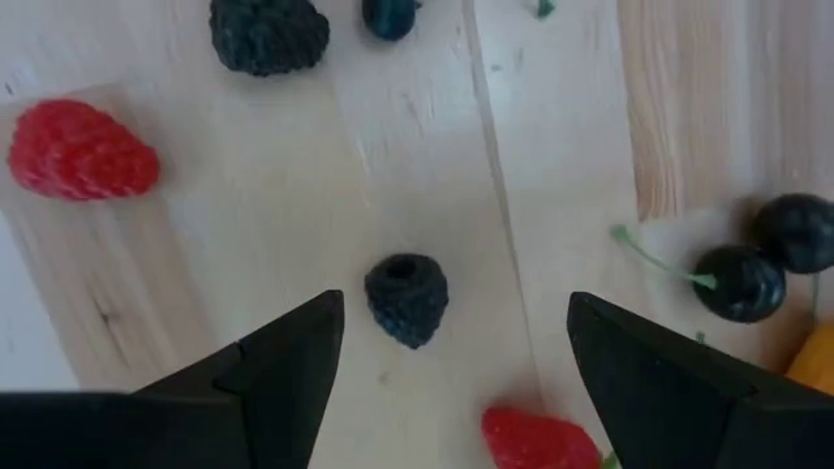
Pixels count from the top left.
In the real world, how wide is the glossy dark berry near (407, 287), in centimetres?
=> about 2.3 centimetres
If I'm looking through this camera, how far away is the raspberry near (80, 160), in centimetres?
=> about 9.2 centimetres
